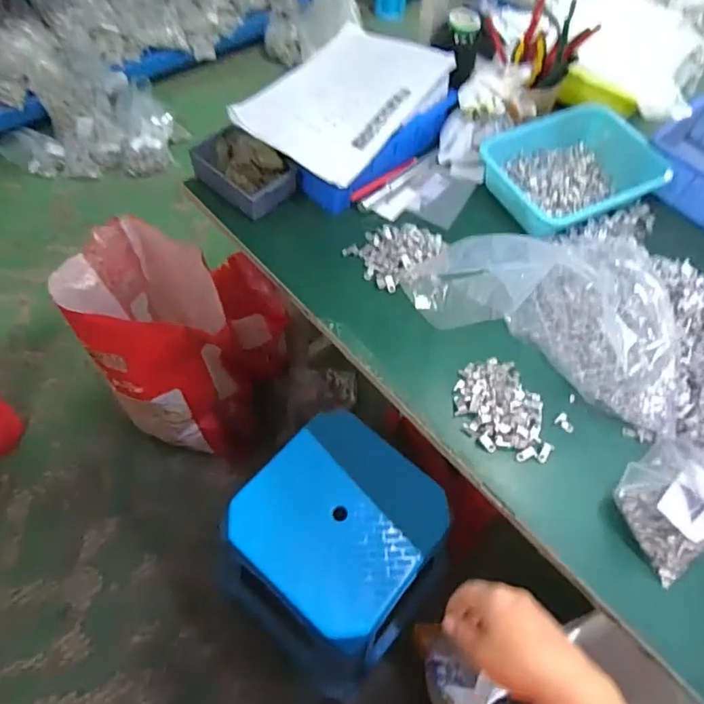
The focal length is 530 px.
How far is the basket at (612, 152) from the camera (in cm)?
83.6
